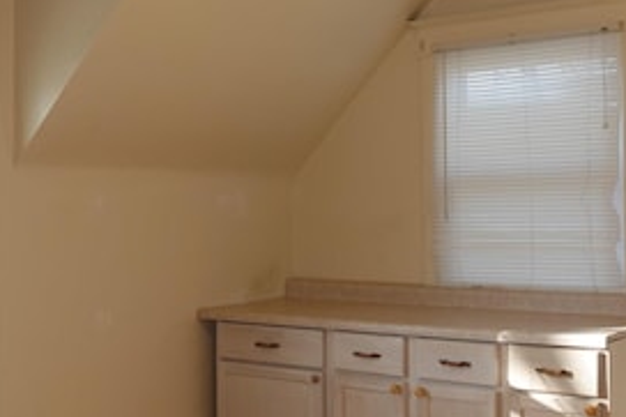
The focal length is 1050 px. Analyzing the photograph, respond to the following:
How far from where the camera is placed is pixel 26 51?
371 cm

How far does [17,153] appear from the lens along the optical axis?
12.3 ft

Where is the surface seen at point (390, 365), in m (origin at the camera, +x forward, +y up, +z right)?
(3.93, -0.59, 0.29)

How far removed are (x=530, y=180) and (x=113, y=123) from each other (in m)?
1.66

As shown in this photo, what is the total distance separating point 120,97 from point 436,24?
4.72ft

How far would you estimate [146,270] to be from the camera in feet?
13.9

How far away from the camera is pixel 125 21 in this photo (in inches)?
138

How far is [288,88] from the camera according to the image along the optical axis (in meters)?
4.37

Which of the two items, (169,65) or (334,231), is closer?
(169,65)

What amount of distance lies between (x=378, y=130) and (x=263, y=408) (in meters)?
1.33

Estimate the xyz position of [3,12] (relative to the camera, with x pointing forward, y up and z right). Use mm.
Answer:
(3702, 686, -1082)

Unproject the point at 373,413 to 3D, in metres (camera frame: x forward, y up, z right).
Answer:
(3.98, -0.78, 0.23)

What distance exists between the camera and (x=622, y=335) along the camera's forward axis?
11.6 feet

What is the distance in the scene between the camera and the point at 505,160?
14.1ft

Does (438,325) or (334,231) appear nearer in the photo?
(438,325)

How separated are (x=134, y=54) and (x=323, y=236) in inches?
60.5

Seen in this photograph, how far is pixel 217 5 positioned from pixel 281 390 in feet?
5.12

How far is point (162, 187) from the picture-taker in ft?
14.2

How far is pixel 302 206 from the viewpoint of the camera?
4.96m

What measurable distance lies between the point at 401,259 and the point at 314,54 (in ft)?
3.27
